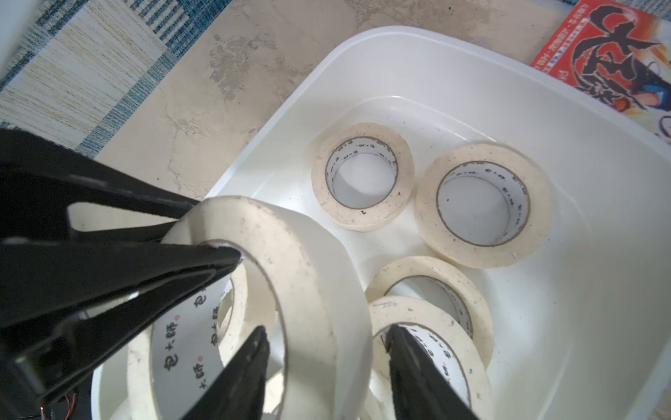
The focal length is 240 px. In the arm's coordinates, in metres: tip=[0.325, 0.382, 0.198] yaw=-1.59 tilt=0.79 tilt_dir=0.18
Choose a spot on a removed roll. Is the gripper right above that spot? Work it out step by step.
Removed roll: pixel (446, 342)
Spot straight below the gripper: (363, 309)
Error right in the image ~ 0.067 m
Error up in the image ~ -0.015 m
Image right, in the arm's axes = (cos(yaw), sin(yaw)) = (cos(-1.59), sin(-1.59)) = (-0.019, -1.000)
Image up, in the arm's axes = (-sin(yaw), cos(yaw)) = (1.000, -0.019)
Move = error right * image right + error up * image up = 0.067 * (-0.019, -1.000) + (-0.015) * (1.000, -0.019) = (-0.016, -0.067) m
Goal = tip + move = (0.325, 0.382) + (-0.016, -0.067) = (0.309, 0.315) m
Distance to move = sqrt((-0.016)**2 + (-0.067)**2) = 0.069 m
Lined up (within 0.02 m)? 0.069 >= 0.02, so no
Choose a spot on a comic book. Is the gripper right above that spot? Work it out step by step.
Comic book: pixel (606, 51)
Spot straight below the gripper: (363, 309)
Error right in the image ~ 0.277 m
Error up in the image ~ 0.255 m
Image right, in the arm's axes = (cos(yaw), sin(yaw)) = (cos(-1.59), sin(-1.59)) = (-0.019, -1.000)
Image up, in the arm's axes = (-sin(yaw), cos(yaw)) = (1.000, -0.019)
Move = error right * image right + error up * image up = 0.277 * (-0.019, -1.000) + 0.255 * (1.000, -0.019) = (0.250, -0.282) m
Goal = tip + move = (0.325, 0.382) + (0.250, -0.282) = (0.575, 0.100) m
Distance to move = sqrt(0.250**2 + (-0.282)**2) = 0.377 m
Lined up (within 0.02 m)? 0.377 >= 0.02, so no
